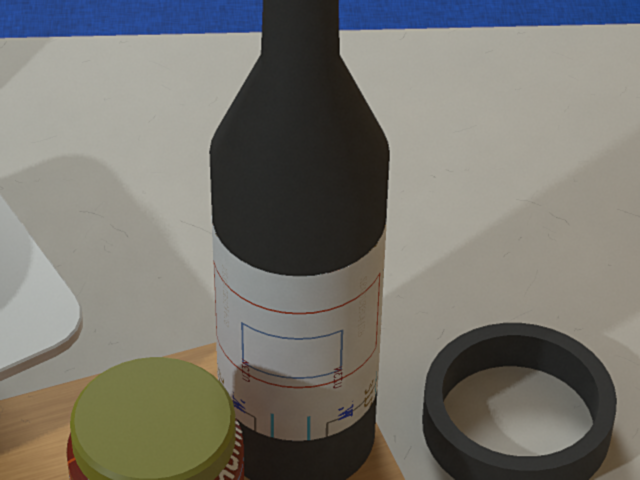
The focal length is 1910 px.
**Question:** What depth would a depth sensor at the camera report for point (337, 365)? Roughly is fine.
**Answer:** 0.85 m

**Question:** What depth would a depth sensor at the camera report for point (122, 72)? Roughly is fine.
**Answer:** 1.12 m

**Question:** What depth would a depth sensor at the camera report for point (504, 406)? Roughly is fine.
**Answer:** 0.95 m

**Question:** What depth would a depth sensor at the camera report for point (66, 262)? Roughly is fine.
**Answer:** 1.01 m

**Question:** What depth would a depth sensor at the camera report for point (233, 145)? Roughly is fine.
**Answer:** 0.78 m

**Question:** What depth would a depth sensor at the camera report for point (509, 94)? Roughly is fine.
**Answer:** 1.11 m

**Question:** Please estimate how far point (66, 262) lies from point (338, 457). Roughly is fine.
**Answer:** 0.21 m

